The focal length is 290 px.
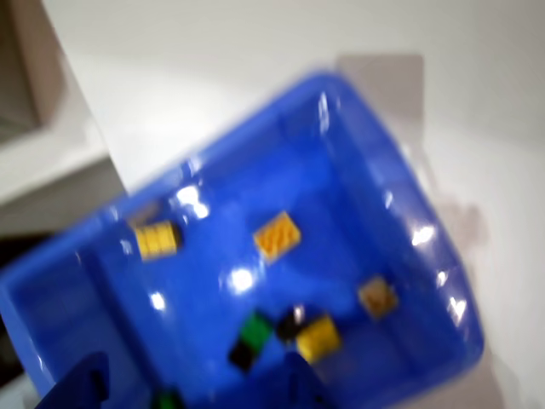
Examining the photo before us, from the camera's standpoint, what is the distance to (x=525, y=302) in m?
0.166

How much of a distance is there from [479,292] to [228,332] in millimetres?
150

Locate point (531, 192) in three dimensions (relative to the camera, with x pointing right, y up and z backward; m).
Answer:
(0.146, 0.009, -0.164)

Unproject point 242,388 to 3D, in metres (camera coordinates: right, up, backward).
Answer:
(-0.018, -0.113, -0.187)

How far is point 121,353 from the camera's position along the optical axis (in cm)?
18.3

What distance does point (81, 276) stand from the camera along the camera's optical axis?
184mm

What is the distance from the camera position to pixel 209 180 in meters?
0.166

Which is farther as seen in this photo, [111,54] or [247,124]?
[111,54]

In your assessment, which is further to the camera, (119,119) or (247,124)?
(119,119)

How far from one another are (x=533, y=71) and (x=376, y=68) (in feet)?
0.284

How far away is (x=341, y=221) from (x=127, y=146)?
151mm

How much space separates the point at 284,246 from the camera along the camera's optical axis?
0.574ft

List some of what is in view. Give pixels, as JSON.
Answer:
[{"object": "glossy blue bin", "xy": [400, 247]}]

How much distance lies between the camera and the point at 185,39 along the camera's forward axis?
0.636 feet

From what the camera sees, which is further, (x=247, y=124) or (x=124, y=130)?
(x=124, y=130)

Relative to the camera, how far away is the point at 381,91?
0.175 metres

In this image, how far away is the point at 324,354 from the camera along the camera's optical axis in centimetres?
16.8

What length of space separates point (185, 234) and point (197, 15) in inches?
5.60
